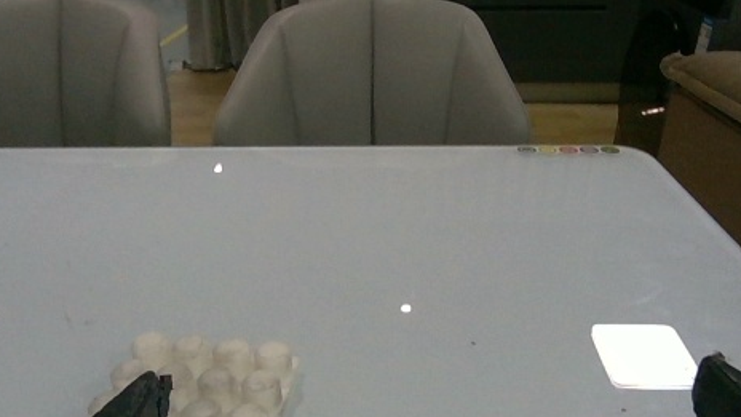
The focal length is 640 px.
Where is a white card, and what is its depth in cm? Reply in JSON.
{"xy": [644, 355], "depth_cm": 51.0}
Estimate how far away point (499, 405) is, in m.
0.47
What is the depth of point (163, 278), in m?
0.61
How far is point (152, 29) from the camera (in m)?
1.02
